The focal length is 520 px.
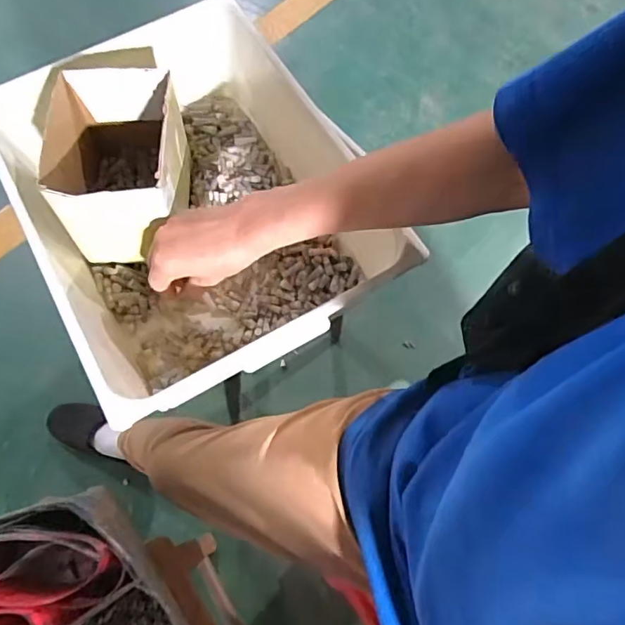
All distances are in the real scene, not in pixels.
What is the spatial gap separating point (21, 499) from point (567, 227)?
103.9cm

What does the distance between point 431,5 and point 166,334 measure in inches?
57.50

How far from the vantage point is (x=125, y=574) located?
1.654 feet

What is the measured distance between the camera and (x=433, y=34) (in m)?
1.492

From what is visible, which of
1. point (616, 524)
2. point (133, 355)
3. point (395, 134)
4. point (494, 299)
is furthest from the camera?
point (395, 134)

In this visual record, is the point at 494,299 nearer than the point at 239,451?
Yes

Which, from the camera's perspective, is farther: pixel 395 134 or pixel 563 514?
pixel 395 134

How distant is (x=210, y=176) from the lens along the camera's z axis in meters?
0.567

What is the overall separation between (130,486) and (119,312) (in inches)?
22.87

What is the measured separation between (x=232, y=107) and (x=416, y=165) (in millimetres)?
340

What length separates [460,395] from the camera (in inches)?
16.43

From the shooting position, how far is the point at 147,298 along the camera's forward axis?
20.21 inches

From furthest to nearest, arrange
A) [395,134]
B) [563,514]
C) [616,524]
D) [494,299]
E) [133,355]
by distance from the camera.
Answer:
1. [395,134]
2. [133,355]
3. [494,299]
4. [563,514]
5. [616,524]

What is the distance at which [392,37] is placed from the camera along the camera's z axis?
145.4 centimetres

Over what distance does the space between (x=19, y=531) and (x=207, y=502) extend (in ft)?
0.590

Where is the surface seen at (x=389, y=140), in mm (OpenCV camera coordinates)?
(206, -467, 1414)

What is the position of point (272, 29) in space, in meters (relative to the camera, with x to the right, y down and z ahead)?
(-0.123, -0.853, 1.538)

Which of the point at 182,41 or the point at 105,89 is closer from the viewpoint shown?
the point at 105,89

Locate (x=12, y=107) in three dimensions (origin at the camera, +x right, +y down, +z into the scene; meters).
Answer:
(-0.297, -0.203, 0.488)

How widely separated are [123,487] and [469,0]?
1.610 meters

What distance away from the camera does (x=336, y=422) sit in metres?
0.519

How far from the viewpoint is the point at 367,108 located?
1396 millimetres

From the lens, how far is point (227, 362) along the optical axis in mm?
398
